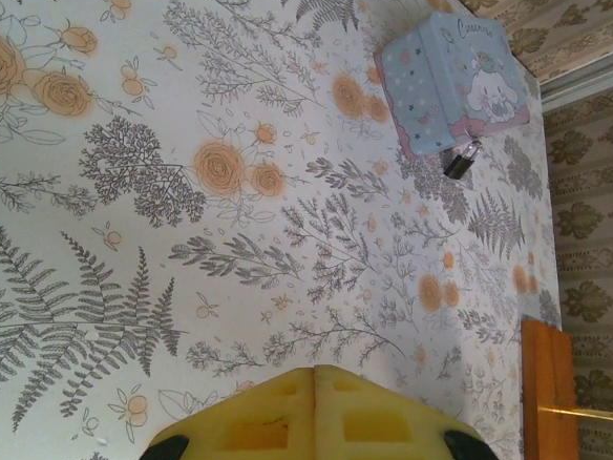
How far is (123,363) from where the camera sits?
0.237 meters

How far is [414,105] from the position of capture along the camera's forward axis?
1.392 feet

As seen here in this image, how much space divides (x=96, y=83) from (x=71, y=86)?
15 millimetres

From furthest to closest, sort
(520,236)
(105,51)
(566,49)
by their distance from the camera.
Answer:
(566,49)
(520,236)
(105,51)

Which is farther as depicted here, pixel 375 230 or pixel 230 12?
pixel 375 230

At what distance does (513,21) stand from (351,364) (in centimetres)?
61.7

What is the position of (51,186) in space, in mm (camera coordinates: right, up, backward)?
(-144, 25, -231)

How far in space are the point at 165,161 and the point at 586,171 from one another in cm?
73.4

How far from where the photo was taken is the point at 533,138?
696 millimetres

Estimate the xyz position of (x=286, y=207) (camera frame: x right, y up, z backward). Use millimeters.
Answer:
(-17, 18, -334)

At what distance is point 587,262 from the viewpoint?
2.219 feet

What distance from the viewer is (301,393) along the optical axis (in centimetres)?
7.7

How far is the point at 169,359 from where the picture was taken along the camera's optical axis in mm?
253

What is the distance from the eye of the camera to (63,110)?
9.53 inches

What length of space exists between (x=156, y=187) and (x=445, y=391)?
347 mm

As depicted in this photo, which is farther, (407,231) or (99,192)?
(407,231)

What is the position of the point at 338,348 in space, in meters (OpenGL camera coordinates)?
(0.027, -0.099, -0.340)

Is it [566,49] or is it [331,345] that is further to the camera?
[566,49]

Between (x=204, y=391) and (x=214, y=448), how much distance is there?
22.2 centimetres

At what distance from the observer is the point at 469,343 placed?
0.463 meters

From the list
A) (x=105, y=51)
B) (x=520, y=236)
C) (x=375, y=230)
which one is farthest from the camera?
(x=520, y=236)

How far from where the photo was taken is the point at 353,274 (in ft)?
1.204

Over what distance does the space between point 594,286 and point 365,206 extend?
19.89 inches
